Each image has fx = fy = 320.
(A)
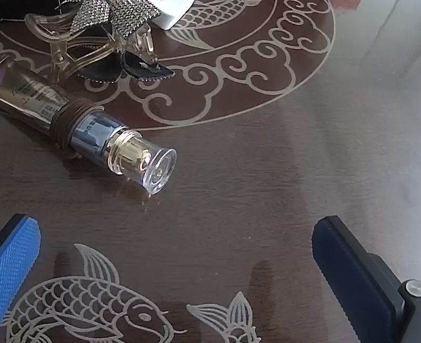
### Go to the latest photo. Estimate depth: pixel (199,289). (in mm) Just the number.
143

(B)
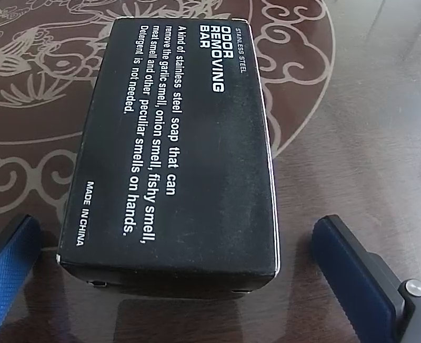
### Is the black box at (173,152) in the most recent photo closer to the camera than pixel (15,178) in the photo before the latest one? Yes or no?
Yes.

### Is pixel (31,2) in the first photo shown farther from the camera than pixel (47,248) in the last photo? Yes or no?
Yes.

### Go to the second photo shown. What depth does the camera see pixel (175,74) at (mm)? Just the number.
113

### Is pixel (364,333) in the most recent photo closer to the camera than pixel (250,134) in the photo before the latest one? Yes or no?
Yes.

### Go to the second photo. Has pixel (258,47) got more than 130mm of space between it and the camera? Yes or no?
Yes.

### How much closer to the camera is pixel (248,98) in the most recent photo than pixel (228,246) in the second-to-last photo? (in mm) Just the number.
45

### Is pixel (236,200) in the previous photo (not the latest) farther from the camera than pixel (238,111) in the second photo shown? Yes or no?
Yes.

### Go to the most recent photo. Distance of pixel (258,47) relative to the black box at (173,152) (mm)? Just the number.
115

